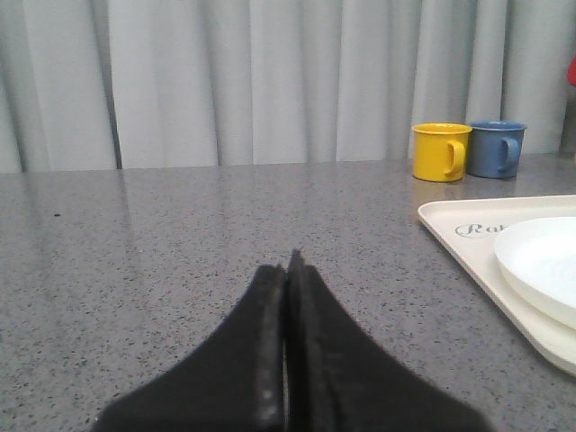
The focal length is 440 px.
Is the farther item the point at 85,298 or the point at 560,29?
the point at 560,29

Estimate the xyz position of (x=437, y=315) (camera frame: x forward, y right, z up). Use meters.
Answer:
(0.295, 0.099, -0.079)

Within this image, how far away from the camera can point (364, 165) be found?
703 millimetres

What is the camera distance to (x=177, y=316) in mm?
305

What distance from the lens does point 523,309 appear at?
294mm

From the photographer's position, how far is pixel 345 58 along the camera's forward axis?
67.2cm

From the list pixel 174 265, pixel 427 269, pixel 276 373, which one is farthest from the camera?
pixel 174 265

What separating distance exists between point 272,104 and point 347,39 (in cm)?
14.9

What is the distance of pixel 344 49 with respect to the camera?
66.9cm

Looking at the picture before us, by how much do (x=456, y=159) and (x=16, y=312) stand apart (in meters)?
0.494

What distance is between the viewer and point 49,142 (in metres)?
0.691

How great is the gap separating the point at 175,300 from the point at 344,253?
0.150 m

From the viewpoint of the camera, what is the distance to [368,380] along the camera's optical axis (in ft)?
0.218

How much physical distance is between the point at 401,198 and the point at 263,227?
182mm

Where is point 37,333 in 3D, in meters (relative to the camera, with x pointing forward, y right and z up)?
(0.293, -0.165, -0.090)

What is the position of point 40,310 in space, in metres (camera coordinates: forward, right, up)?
(0.319, -0.178, -0.082)

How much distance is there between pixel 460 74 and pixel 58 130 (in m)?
0.631

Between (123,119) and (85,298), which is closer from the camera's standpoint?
(85,298)

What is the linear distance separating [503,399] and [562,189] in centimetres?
41.5

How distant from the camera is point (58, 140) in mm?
691

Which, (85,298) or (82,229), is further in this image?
(82,229)

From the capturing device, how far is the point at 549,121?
0.725 m

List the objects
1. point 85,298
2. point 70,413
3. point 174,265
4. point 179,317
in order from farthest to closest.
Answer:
point 174,265 > point 85,298 > point 179,317 > point 70,413
